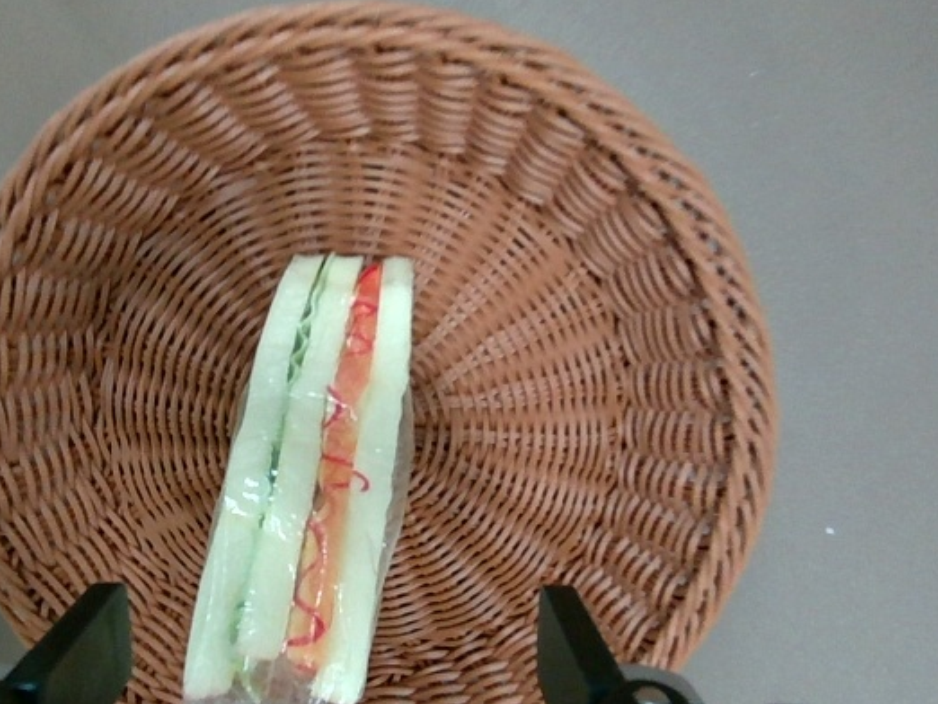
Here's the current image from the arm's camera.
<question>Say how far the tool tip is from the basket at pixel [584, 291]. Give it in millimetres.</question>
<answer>163mm</answer>
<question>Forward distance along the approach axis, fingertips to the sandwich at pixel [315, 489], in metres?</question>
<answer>0.042m</answer>
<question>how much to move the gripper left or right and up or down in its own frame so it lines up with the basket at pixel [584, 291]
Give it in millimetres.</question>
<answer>right by 88mm; up by 65mm</answer>
